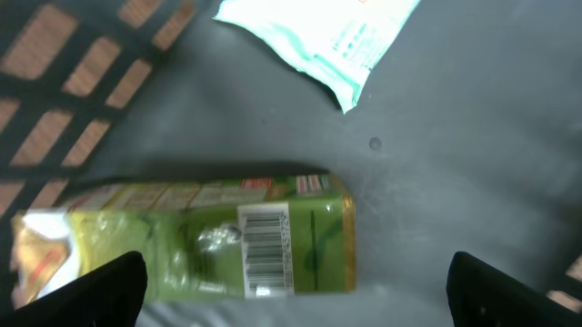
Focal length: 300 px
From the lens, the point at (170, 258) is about 0.116 meters away.
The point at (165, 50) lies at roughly 0.147 meters from the camera.
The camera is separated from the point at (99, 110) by 0.136 meters.
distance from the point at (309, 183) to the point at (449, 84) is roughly 0.099 meters
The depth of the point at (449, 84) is 0.164 meters.
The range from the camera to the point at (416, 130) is 0.166 meters.
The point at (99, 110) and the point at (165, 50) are 0.043 meters apart.
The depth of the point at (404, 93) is 0.165 meters.
